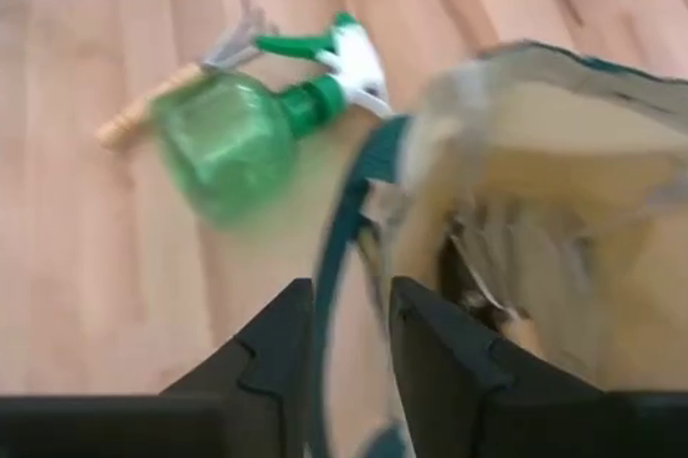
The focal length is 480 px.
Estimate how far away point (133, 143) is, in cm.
36.5
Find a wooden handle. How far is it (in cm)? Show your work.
Location: (124, 125)
Endpoints: (100, 143), (198, 66)
Span in the image = sqrt((198 - 100)^2 + (143 - 66)^2) = 125 px
Real span: about 9.2 cm
Depth = focal length * real span / span in the image = 480 * 9.2 / 125 = 35.3 cm
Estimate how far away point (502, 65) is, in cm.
15.9
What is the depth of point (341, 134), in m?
0.328
